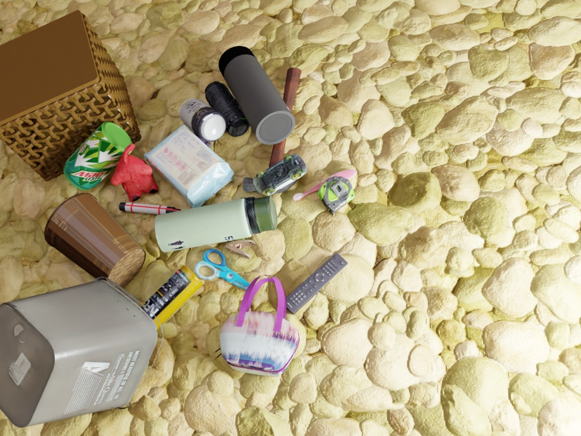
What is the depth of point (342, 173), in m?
1.069
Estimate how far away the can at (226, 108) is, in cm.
119.4
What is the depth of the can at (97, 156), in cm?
118.2
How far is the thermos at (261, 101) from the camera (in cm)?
115.2
